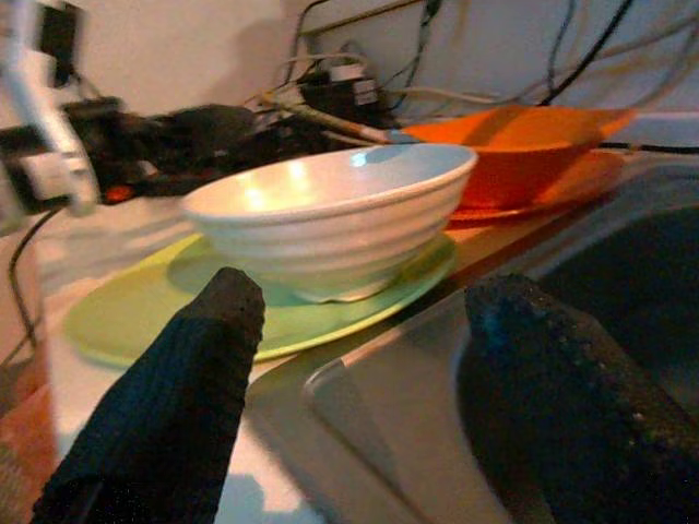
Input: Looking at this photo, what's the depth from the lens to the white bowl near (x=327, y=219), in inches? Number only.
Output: 7
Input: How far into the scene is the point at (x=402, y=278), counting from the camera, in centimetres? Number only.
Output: 24
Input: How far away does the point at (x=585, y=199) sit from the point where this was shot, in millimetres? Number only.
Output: 328
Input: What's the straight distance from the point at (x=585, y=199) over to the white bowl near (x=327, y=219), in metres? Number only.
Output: 0.24
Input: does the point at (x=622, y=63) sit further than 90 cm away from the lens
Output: No
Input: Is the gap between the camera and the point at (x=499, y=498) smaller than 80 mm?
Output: No
